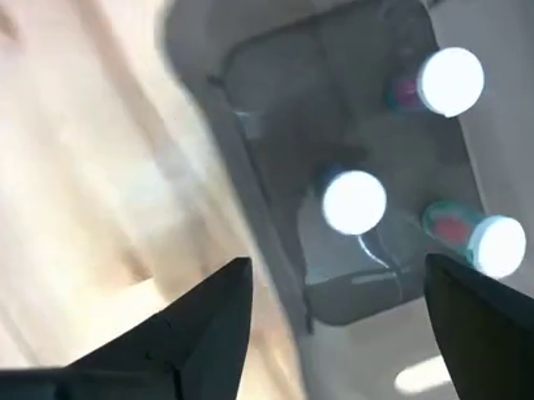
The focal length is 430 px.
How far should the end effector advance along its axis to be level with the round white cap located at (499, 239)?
7.2cm
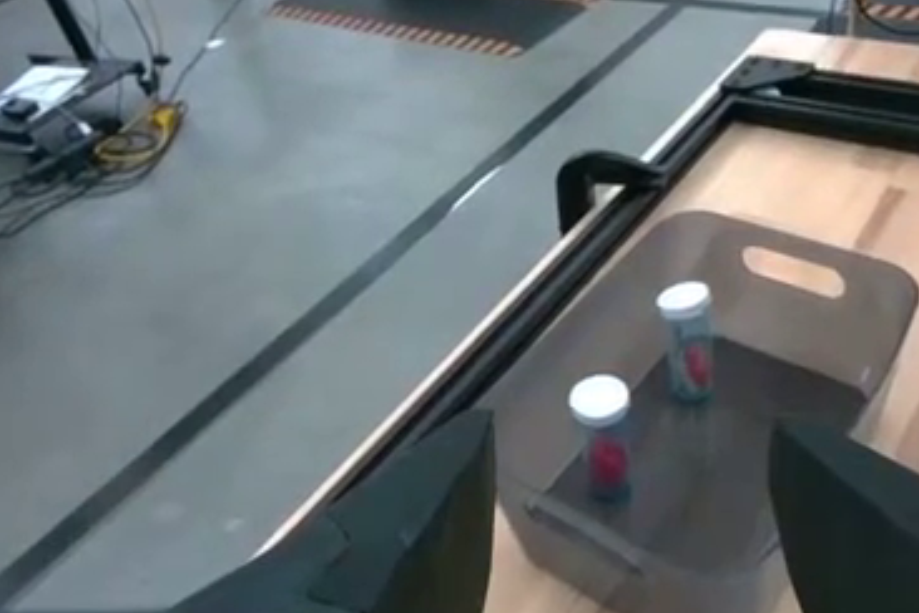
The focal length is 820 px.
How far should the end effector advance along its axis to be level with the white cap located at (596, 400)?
23.8cm
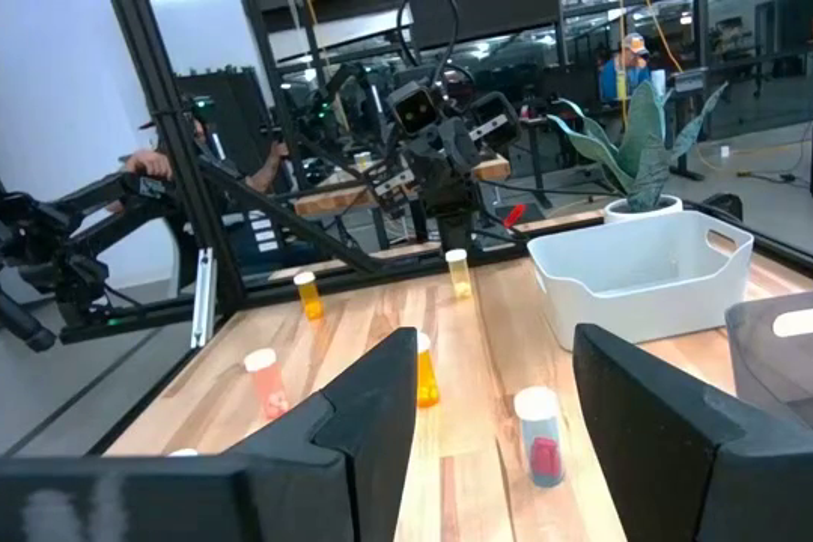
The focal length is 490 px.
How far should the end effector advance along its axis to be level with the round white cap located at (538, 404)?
16.4cm
